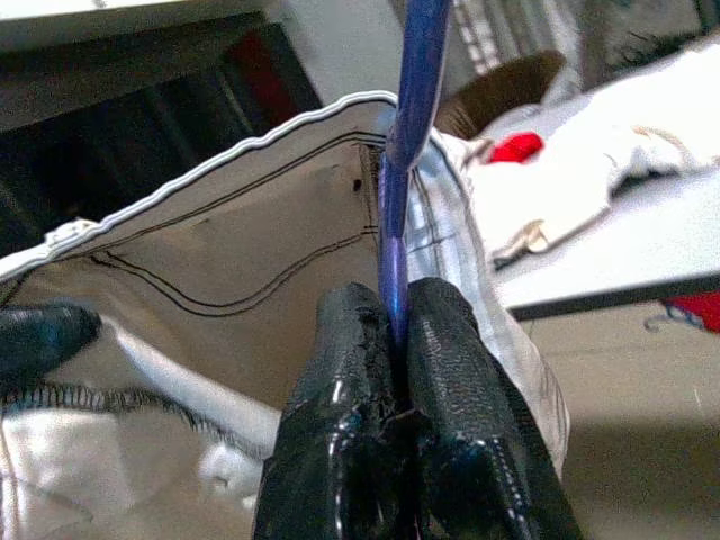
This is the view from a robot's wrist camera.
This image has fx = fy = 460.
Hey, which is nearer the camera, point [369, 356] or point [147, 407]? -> point [369, 356]
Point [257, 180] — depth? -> 186 mm
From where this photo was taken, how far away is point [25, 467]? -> 151 mm
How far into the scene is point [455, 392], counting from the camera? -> 61 mm
